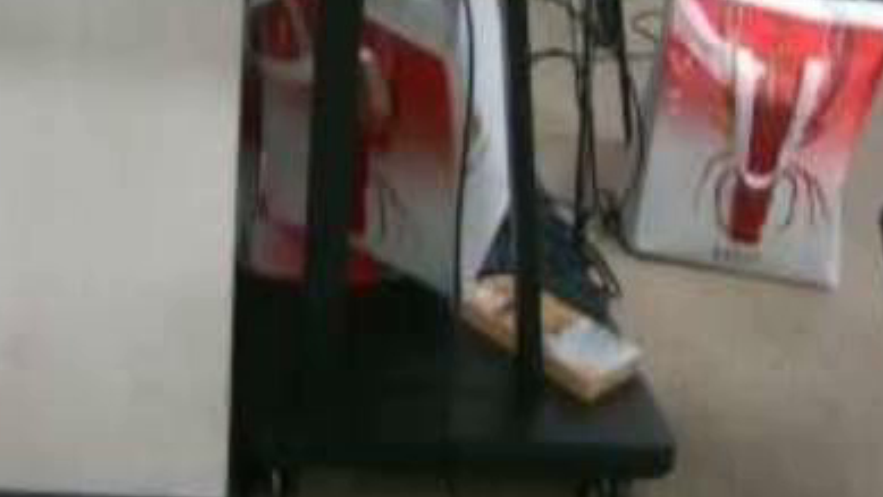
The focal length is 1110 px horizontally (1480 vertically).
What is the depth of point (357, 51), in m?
0.968
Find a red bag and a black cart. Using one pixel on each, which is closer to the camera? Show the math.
Red bag: at (759, 125), depth ≈ 145.5 cm
Black cart: at (343, 35), depth ≈ 95.8 cm
Compare the depths: 95.8 < 145.5
Closer to the camera: black cart
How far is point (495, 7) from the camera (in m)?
1.074
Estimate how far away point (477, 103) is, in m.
1.025
